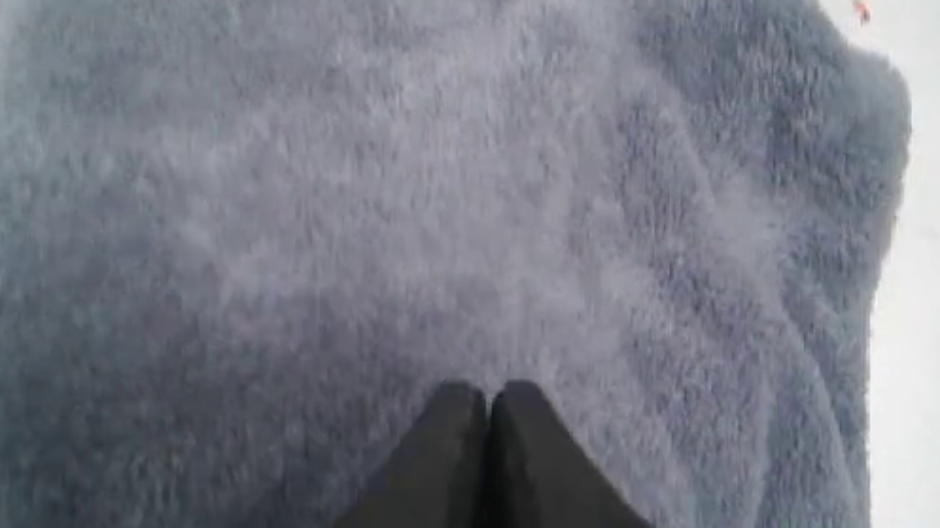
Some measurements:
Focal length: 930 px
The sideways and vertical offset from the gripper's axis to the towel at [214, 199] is 4.8 cm to the left and 2.2 cm up.
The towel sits 16.7 cm from the camera.
